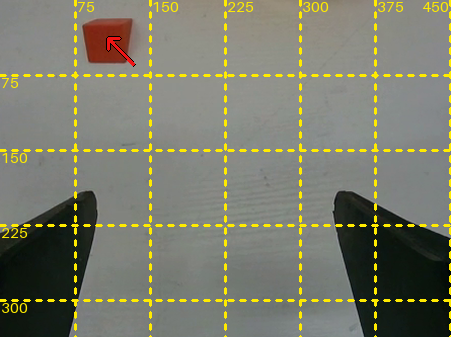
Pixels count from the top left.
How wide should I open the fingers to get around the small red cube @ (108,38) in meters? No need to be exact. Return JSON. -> {"answer_m": 0.03}
